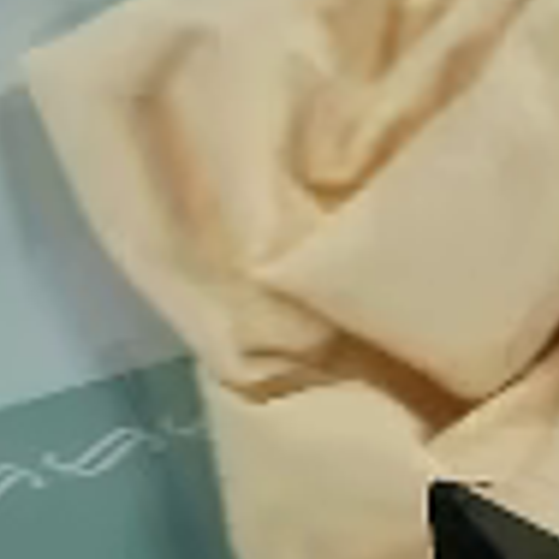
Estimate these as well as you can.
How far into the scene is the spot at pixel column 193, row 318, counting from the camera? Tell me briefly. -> It's about 373 mm away.
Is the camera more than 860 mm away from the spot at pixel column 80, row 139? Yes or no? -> No.
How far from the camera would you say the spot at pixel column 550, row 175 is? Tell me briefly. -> It's 365 mm away.
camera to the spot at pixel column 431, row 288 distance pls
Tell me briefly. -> 368 mm from the camera.
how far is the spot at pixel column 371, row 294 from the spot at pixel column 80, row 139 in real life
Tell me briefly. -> Looks like 88 mm.
